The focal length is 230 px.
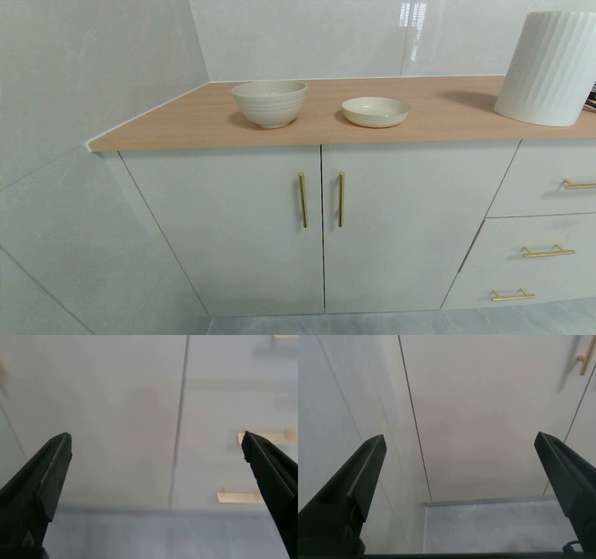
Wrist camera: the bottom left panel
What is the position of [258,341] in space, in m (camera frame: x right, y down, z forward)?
(0.204, -0.197, 0.431)

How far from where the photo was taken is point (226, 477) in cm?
73.4

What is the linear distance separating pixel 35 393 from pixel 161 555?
582mm

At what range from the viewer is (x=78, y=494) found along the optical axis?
79.7 cm

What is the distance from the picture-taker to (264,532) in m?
0.754

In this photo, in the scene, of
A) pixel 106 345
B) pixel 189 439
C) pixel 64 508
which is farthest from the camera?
pixel 64 508

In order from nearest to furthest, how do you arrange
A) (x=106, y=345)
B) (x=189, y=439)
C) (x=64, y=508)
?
(x=106, y=345) → (x=189, y=439) → (x=64, y=508)

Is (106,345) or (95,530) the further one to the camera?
(95,530)

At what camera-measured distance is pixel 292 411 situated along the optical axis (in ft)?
1.810

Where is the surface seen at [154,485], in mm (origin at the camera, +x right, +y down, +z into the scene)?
(16, 124, 756)

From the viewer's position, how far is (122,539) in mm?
758

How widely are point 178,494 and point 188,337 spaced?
0.531 meters

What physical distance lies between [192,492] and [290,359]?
48.2cm

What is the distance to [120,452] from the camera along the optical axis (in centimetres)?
64.8

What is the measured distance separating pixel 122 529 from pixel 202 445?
39.8 cm

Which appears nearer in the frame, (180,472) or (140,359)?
(140,359)

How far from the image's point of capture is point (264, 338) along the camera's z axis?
1.405 feet

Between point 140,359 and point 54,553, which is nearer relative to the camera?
point 140,359

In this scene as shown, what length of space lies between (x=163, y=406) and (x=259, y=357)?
215 mm

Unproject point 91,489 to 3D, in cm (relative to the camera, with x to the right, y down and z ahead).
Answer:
(-19.5, 14.3, 77.5)

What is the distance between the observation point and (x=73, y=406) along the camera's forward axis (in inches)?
20.96

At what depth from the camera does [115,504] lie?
2.712ft

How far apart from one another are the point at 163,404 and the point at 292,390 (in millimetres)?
284
